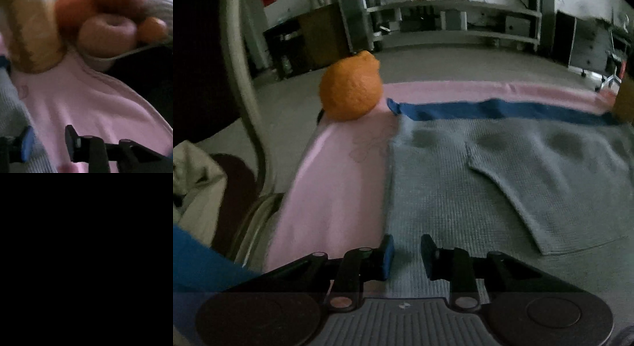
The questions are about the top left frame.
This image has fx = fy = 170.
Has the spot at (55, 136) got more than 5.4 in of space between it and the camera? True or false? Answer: True
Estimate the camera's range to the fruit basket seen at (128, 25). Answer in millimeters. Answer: 201 mm
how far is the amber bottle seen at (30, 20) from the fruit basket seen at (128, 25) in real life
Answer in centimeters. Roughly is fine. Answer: 12 cm
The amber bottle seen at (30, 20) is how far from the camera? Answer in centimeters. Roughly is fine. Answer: 18 cm
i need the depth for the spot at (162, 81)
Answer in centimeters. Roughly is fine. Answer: 22 cm
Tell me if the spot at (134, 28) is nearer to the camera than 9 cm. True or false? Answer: False
